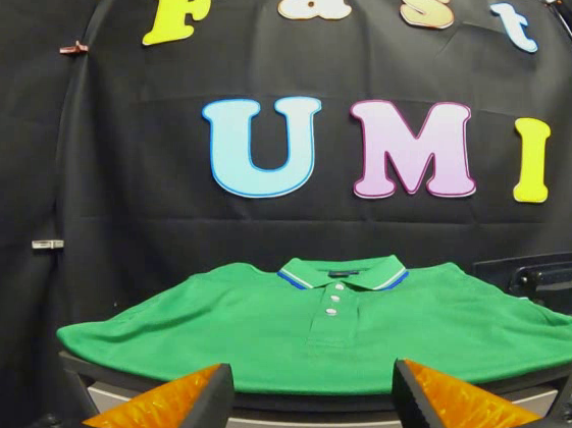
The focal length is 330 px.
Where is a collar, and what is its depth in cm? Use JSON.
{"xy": [382, 272], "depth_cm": 40.3}
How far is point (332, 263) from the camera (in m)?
0.488
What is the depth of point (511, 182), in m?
0.927
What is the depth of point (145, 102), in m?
0.852
